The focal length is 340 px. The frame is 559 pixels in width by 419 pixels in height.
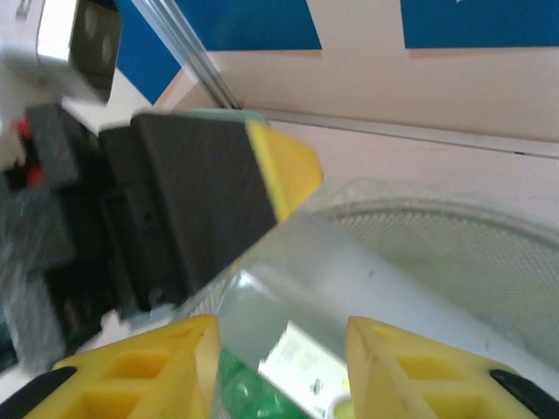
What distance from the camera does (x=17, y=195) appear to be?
8.0cm

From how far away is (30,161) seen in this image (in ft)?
0.29

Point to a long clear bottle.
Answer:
(349,279)

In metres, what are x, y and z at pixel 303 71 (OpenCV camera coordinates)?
(0.043, -0.232, 0.574)

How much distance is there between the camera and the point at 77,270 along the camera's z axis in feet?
0.32

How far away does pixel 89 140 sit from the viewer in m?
0.11

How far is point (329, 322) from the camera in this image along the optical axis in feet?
0.42

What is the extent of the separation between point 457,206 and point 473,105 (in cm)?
35.8

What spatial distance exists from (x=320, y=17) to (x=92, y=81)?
41.7cm

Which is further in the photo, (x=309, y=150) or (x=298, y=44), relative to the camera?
(x=298, y=44)

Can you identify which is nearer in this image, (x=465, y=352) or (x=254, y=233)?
(x=465, y=352)

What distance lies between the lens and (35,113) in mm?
88

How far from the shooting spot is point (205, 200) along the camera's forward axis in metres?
0.11

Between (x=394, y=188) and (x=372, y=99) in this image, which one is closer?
(x=394, y=188)

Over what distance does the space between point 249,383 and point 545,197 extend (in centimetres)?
41.7

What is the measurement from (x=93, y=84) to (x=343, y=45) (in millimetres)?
436

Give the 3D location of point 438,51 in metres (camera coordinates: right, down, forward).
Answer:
(0.201, -0.198, 0.427)

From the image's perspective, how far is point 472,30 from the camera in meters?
0.38
